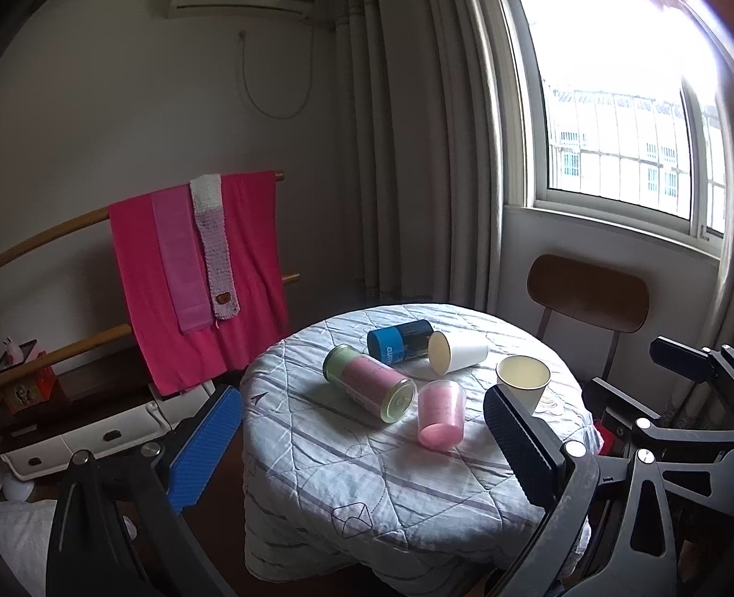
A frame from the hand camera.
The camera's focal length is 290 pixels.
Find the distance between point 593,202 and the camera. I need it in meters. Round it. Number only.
0.79
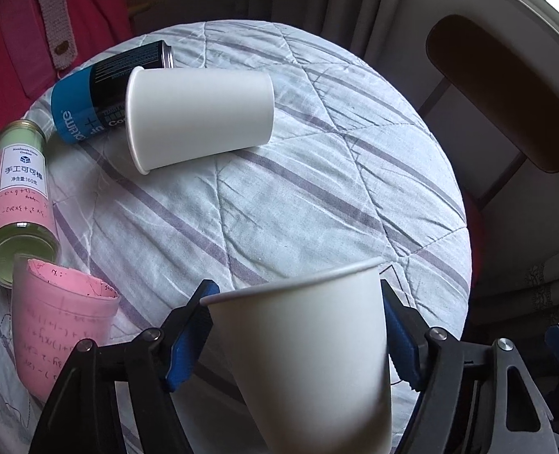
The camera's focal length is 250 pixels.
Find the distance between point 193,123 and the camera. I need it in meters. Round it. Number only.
0.13
